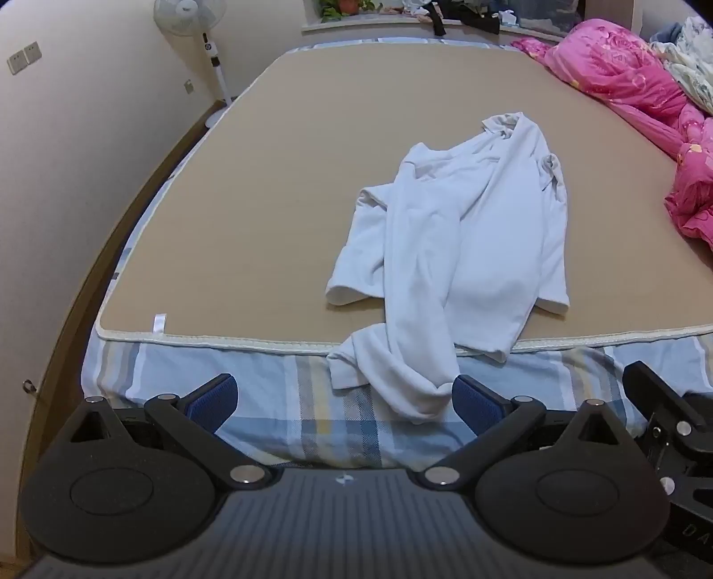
Query: How far is it from the surface at (606, 227) over to the surface at (417, 322)? A rough figure will do. Answer in a sentence.
Result: The surface at (606, 227) and the surface at (417, 322) sit about 428 millimeters from each other.
Query: Estimate depth: the surface at (272, 165). A rough figure will do. Answer in a sentence.
Result: The camera is separated from the surface at (272, 165) by 623 millimeters.
Query: camera to the surface at (62, 286) distance pls
A rough figure will do. Answer in a sentence.
Result: The distance from the camera to the surface at (62, 286) is 1111 millimeters.
Query: Does the surface at (606, 227) lie beyond 300 millimeters of the camera? Reply YES or NO.
Result: YES.
